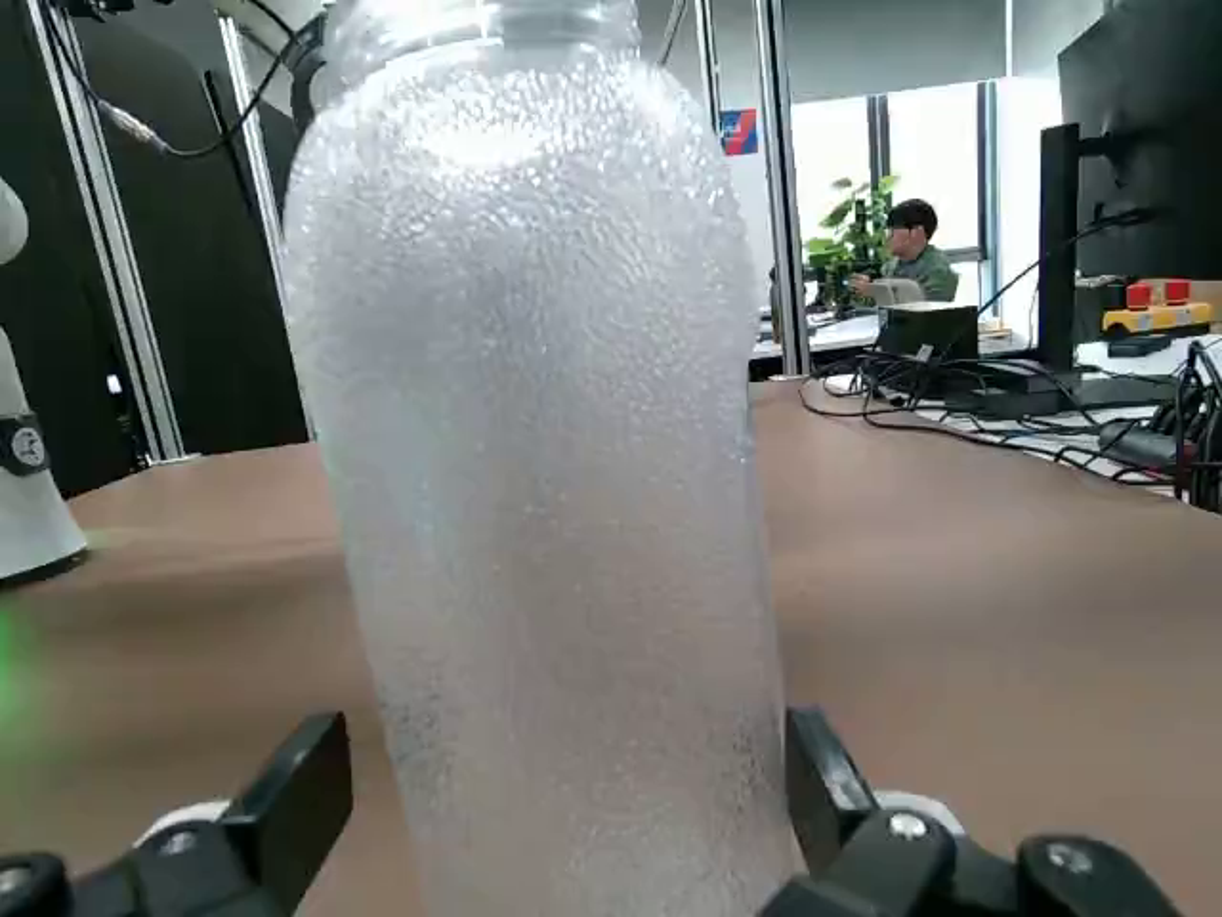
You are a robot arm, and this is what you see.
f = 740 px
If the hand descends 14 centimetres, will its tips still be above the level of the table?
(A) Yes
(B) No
(B) No

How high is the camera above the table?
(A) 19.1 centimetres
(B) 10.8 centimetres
(A) 19.1 centimetres

